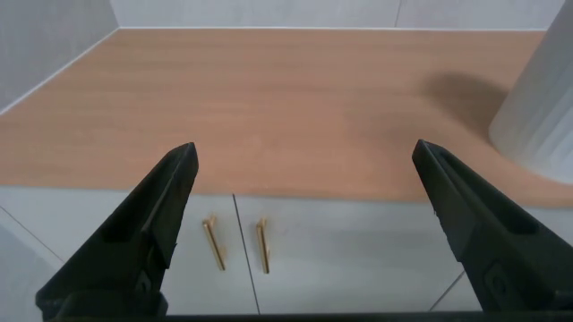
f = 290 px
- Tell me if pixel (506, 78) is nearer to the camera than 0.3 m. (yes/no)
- No
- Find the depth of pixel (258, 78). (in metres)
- ~0.593 m
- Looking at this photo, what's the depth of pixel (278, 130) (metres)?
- ~0.466 m
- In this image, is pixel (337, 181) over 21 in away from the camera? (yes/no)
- No
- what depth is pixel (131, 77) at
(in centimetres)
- ~60.2 cm
